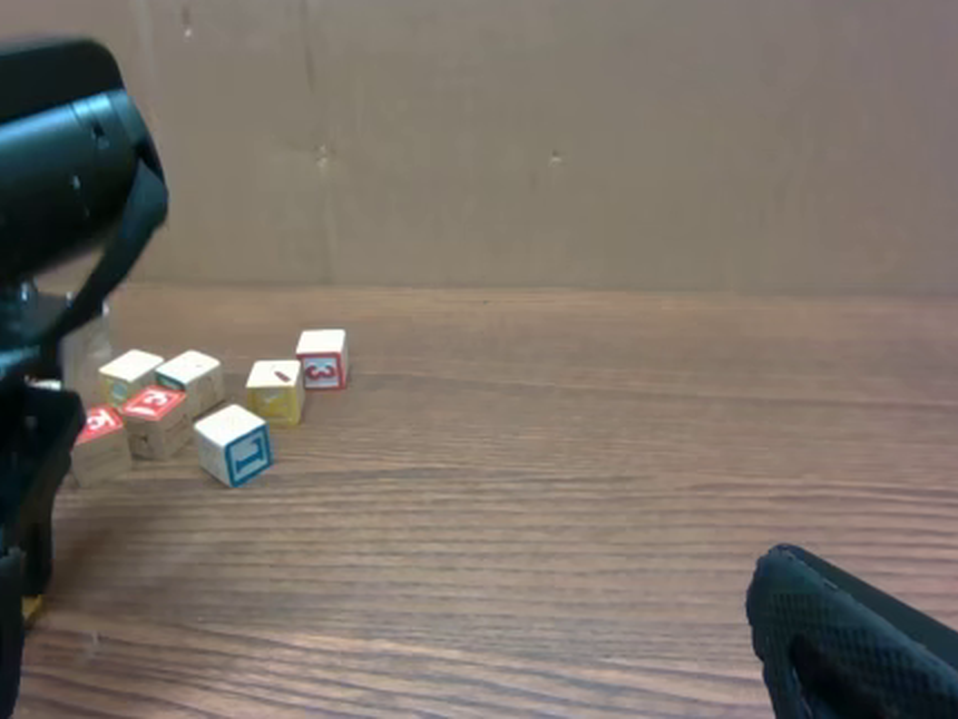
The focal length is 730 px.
<question>Depth of the lettered cube @ column 103, row 461 from the viewer?</question>
<answer>Its depth is about 41.0 cm.</answer>
<question>Looking at the picture, what's the actual width of the animal cube @ column 157, row 410?</question>
<answer>3.5 cm or so.</answer>
<question>To pick up the A-lettered cube @ column 230, row 430, how wide is it across?</question>
<answer>4.0 cm</answer>
